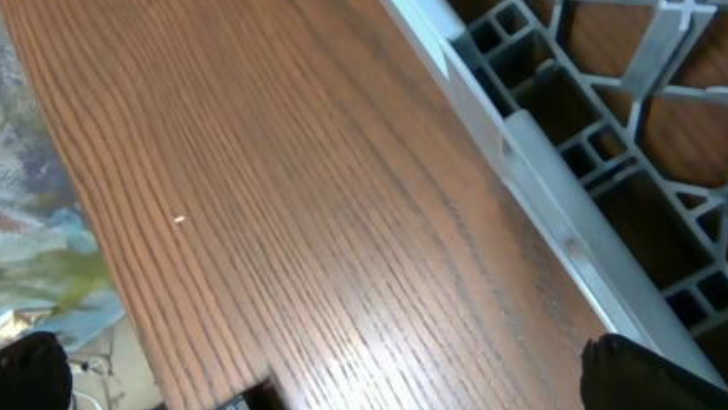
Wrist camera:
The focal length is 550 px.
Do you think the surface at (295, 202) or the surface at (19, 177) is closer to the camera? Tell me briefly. The surface at (295, 202), by the look of it.
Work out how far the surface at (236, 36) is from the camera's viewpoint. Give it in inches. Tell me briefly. 12 inches from the camera.
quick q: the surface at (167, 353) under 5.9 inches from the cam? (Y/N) N
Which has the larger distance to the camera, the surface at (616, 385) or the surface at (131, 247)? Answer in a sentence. I think the surface at (131, 247).
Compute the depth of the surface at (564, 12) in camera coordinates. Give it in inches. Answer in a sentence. That's 9 inches.
